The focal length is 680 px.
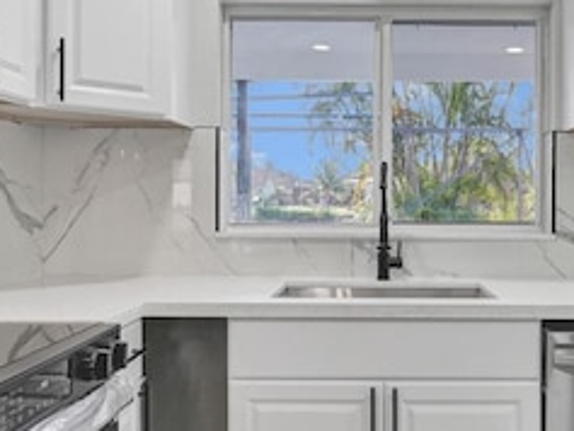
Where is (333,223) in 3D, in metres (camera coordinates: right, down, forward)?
(0.20, 0.03, 2.78)

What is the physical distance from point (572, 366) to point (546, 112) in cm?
112

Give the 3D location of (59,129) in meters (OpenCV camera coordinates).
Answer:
(-0.85, -0.33, 2.76)

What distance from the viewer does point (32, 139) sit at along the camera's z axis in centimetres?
270

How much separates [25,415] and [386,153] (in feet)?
5.84

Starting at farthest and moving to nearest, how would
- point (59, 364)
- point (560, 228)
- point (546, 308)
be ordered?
point (560, 228)
point (546, 308)
point (59, 364)

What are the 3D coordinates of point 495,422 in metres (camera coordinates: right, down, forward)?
(0.62, 0.61, 1.96)

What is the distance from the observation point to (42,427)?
1.36 m

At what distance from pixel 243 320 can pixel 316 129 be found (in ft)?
3.35

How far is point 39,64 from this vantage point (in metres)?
2.15

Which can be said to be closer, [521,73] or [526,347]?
[526,347]

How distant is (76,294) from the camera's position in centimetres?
227

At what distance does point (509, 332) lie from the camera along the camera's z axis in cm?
196

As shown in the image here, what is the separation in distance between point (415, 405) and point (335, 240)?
83cm

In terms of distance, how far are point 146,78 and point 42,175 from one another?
2.29 ft

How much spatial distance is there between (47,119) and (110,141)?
249 millimetres

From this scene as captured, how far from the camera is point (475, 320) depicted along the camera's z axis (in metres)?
1.97

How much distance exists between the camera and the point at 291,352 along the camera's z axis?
2.04 metres

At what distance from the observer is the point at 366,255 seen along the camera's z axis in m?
2.65

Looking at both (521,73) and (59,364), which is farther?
(521,73)

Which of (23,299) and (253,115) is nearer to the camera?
(23,299)

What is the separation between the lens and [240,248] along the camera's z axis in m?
2.72

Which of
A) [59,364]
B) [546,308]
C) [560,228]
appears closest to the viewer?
[59,364]
